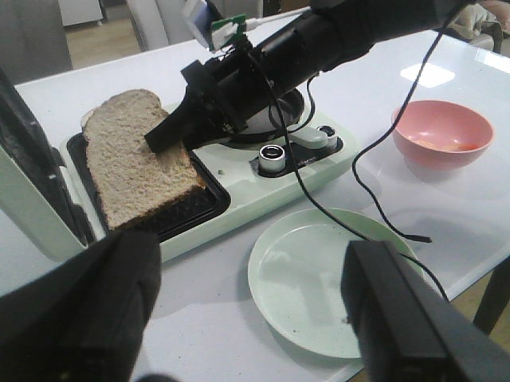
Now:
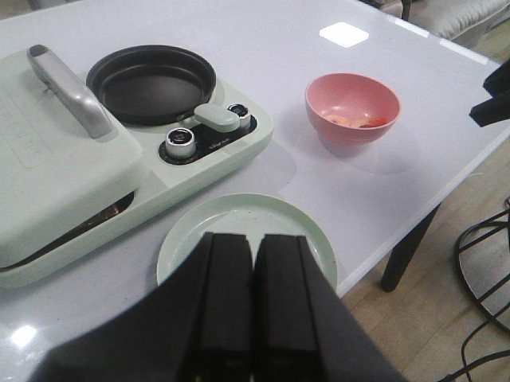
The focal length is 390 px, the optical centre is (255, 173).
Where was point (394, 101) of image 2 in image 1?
[486, 127]
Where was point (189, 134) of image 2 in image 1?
[280, 150]
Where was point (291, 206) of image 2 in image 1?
[376, 223]
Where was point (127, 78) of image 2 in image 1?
hidden
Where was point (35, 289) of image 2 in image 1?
hidden
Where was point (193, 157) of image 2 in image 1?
[282, 172]
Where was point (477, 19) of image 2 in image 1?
out of view
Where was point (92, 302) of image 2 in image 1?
[190, 295]
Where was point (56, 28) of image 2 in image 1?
[164, 64]
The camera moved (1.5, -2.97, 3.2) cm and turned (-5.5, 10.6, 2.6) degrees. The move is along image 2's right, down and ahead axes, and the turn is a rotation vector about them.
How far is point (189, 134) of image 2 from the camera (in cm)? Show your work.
Match in image 1: (280, 150)
Lens distortion: small
Without the rotation = (280, 150) rotated by (5.5, -10.6, -2.6) degrees = (205, 112)
Disparity in y = 112 - 134 = -22 px
Pixels from centre = 112 - 173 = -61 px
Depth = (focal length * move down - pixels from centre * move ahead) / disparity = (390 * (-2.97) - (-61) * 3.2) / (-22) = (-1158.3 - (-195.2)) / (-22) = -963.1 / (-22) = 43.8 cm
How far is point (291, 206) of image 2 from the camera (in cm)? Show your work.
Match in image 1: (376, 223)
Lens distortion: small
Without the rotation = (376, 223) rotated by (5.5, -10.6, -2.6) degrees = (301, 180)
Disparity in y = 180 - 206 = -26 px
Pixels from centre = 180 - 173 = 7 px
Depth = (focal length * move down - pixels from centre * move ahead) / disparity = (390 * (-2.97) - 7 * 3.2) / (-26) = (-1158.3 - 22.4) / (-26) = -1180.7 / (-26) = 45.4 cm
